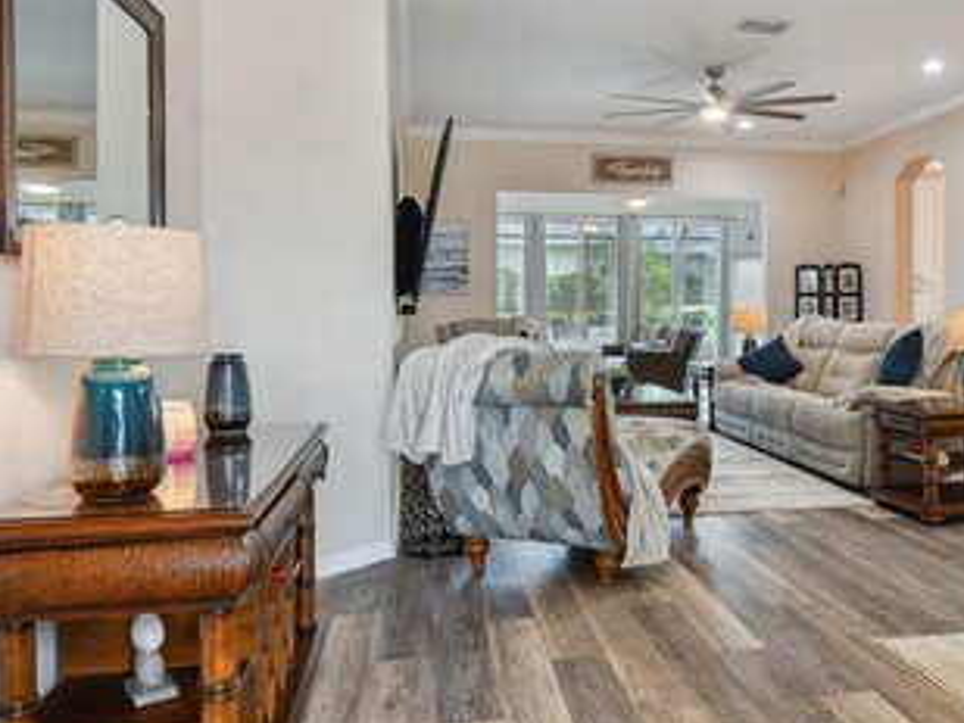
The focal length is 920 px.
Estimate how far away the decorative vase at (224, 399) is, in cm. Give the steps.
Edges: (228, 351), (227, 437)
True size: about 25.2 cm
Size in the image = sqrt((228 - 227)^2 + (437 - 351)^2) = 86 px
Distance = focal length * true size / size in the image = 920 * 25.2 / 86 = 269.6 cm
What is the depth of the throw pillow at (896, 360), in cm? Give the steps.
Edges: (914, 327), (893, 386)
True size: about 39.2 cm
Size in the image = sqrt((914 - 893)^2 + (386 - 327)^2) = 63 px
Distance = focal length * true size / size in the image = 920 * 39.2 / 63 = 572.4 cm
